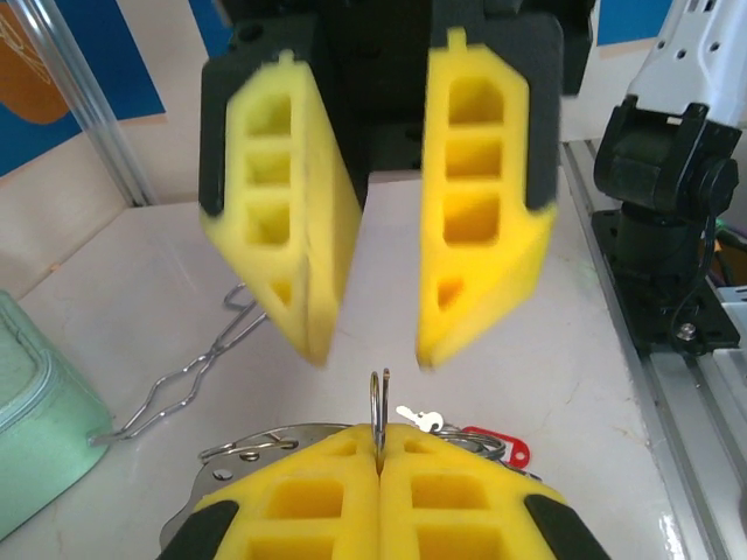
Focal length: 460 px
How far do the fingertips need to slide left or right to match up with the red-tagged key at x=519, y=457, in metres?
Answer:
right by 0.092 metres
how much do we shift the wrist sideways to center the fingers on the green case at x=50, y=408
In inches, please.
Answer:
left by 9.1 inches
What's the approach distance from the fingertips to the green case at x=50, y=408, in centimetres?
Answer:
17.9 centimetres
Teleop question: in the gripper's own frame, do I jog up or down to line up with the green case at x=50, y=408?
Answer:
down
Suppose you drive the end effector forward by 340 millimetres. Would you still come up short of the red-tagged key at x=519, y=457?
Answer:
nope
